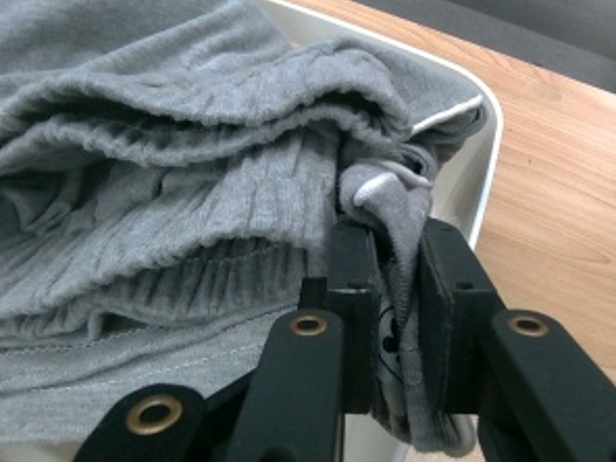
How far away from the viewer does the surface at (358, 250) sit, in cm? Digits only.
9

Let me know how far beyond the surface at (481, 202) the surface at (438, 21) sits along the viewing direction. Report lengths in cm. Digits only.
125

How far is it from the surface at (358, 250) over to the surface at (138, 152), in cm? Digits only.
7

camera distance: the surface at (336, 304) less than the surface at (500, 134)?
yes

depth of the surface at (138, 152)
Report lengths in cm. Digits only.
13

